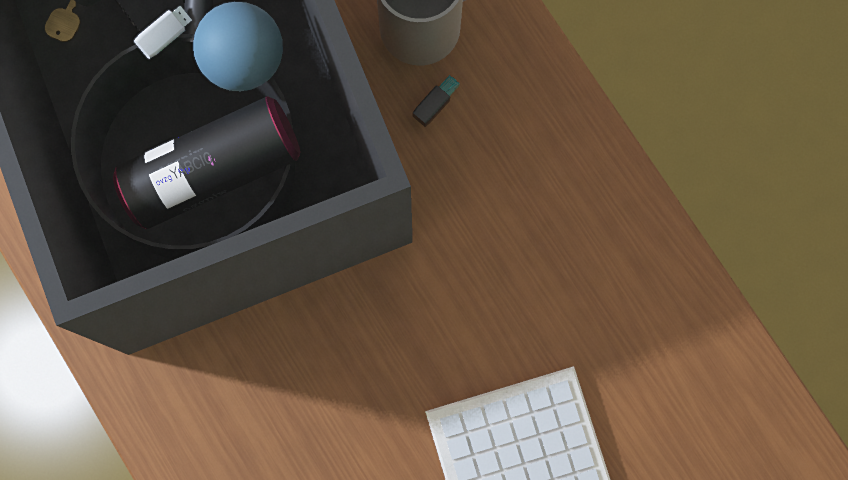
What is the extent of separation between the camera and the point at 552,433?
1.06m

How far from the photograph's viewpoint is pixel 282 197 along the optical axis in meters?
1.02

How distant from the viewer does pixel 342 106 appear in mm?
1114

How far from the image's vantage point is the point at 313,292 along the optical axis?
110.0 cm

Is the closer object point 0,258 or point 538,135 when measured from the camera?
point 538,135

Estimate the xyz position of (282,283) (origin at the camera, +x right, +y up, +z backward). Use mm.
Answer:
(-116, -36, -1053)

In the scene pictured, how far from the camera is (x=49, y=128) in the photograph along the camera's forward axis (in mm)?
1065

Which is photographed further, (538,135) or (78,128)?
(538,135)

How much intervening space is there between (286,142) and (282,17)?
9.19 inches

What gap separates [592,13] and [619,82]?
117mm

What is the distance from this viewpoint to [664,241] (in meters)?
1.11

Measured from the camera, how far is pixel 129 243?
3.623 ft

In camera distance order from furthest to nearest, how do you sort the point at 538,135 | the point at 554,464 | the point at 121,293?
1. the point at 538,135
2. the point at 554,464
3. the point at 121,293

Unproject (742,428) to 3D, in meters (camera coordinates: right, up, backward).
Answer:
(0.268, -0.159, -1.080)

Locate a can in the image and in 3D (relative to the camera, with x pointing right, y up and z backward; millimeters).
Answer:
(206, 163), at (-160, 56, -945)

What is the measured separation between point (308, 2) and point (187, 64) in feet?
0.42

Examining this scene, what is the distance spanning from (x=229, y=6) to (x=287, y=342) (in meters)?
0.30

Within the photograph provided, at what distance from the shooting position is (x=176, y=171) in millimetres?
946
